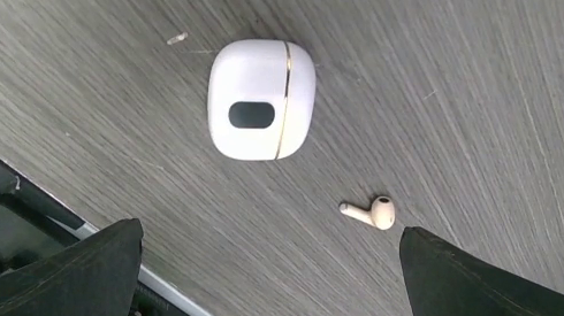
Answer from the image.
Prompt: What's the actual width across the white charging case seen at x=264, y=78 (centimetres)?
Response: Approximately 4.3 centimetres.

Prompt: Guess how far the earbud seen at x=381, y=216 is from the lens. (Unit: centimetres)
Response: The depth is 25.0 centimetres.

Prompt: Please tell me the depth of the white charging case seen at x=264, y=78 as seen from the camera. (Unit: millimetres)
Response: Close to 177 millimetres.

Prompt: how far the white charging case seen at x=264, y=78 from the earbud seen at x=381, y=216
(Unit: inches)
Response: approx 4.5 inches

